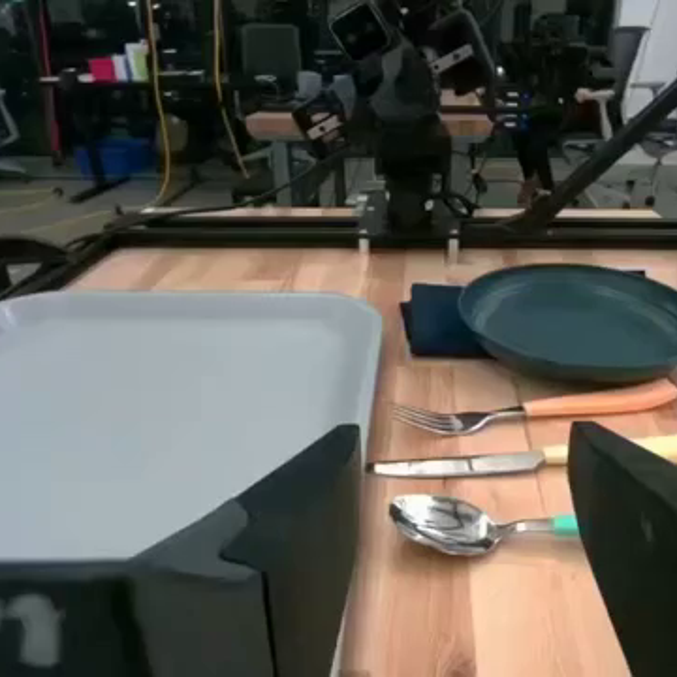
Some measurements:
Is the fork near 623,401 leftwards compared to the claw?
no
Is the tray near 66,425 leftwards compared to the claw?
yes
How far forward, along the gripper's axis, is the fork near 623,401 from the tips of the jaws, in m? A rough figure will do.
0.29 metres
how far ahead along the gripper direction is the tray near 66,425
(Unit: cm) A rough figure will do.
26 centimetres
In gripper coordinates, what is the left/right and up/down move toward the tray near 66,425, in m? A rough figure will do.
0.24 metres to the left; 0.13 metres down
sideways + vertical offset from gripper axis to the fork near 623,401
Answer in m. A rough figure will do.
0.13 metres to the right; 0.13 metres down
